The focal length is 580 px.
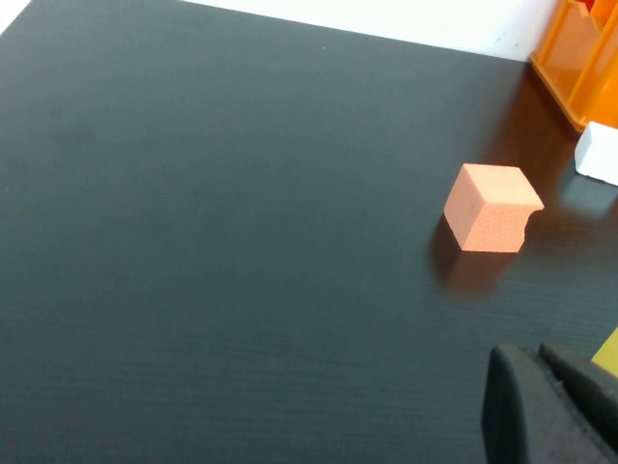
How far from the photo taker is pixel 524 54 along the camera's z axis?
582mm

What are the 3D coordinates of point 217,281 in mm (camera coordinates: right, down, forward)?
(-43, 20, 286)

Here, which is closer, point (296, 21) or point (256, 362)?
point (256, 362)

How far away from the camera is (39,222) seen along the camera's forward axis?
295 mm

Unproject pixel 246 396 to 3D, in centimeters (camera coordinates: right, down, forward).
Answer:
(-2.4, 6.4, 24.0)

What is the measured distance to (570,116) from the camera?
491mm

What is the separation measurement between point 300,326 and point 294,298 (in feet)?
0.058

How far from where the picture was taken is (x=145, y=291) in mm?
273

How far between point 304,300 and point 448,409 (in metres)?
0.083

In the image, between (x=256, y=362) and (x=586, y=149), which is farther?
(x=586, y=149)

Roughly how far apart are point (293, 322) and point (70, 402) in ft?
0.328

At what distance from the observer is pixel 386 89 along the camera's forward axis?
1.578ft

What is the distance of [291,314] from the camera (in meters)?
0.278

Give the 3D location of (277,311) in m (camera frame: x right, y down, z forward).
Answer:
(-0.013, 0.034, 0.278)

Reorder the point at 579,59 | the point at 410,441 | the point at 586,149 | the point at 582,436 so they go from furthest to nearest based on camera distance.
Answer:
the point at 579,59 > the point at 586,149 > the point at 410,441 > the point at 582,436

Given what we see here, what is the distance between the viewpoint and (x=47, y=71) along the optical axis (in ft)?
1.333

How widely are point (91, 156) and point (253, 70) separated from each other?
170 millimetres

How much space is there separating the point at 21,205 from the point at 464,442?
24.2 centimetres

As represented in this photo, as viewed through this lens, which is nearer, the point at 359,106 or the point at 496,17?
the point at 359,106

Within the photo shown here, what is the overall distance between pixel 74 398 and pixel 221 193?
14.8 cm

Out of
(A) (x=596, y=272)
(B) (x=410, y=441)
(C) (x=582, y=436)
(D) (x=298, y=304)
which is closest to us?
(C) (x=582, y=436)

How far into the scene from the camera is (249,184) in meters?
0.350

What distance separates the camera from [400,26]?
0.561m
